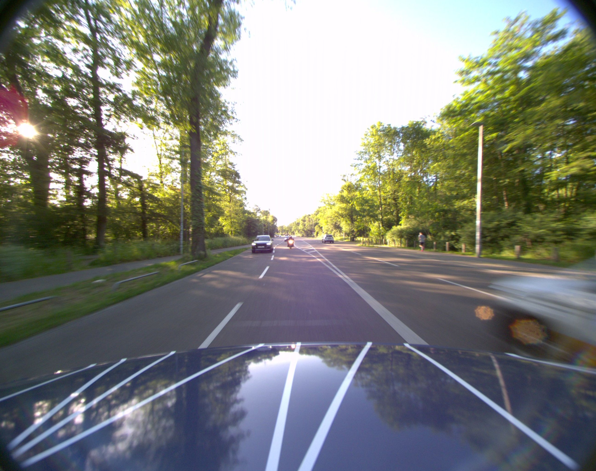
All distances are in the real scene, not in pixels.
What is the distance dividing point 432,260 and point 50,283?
1803cm

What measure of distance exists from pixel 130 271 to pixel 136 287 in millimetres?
4415

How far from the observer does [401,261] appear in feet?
42.1

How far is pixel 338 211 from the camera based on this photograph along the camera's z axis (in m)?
45.6

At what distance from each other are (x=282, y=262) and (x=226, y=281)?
16.6 ft

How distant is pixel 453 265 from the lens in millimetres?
11109

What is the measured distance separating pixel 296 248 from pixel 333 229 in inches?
2196

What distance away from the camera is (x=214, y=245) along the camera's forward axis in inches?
917

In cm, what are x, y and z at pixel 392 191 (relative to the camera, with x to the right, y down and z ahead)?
(1562, -772, 3502)

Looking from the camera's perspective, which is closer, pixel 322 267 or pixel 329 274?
pixel 329 274

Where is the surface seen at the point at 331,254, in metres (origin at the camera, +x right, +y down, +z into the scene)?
(2.67, 1.39, 17.13)

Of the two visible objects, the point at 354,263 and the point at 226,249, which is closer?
the point at 354,263

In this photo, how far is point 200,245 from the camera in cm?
1209

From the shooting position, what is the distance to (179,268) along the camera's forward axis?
34.1ft

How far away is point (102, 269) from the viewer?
10024 millimetres

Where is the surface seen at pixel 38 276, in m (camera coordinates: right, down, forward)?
(-9.91, 1.45, 7.94)

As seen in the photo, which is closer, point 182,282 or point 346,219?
point 182,282

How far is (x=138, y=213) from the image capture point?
1964cm

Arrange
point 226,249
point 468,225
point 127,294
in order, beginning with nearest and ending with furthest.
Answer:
point 127,294 < point 468,225 < point 226,249

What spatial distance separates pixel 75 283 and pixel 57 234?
12766 millimetres

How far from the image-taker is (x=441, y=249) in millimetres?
18208

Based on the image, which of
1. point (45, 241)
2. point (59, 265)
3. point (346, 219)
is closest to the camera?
point (59, 265)

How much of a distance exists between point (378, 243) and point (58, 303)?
114ft
